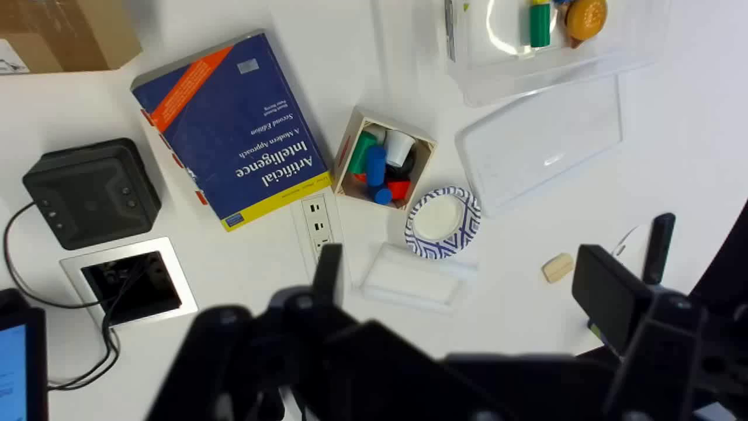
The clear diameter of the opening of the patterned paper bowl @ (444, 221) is 13.6cm.
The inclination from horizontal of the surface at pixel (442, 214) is 1°.
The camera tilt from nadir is 32°.
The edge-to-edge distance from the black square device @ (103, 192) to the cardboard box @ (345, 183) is 25.5cm.
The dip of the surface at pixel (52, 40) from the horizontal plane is 12°.
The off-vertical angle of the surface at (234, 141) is 89°.
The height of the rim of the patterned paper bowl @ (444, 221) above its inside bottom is 3.0cm.
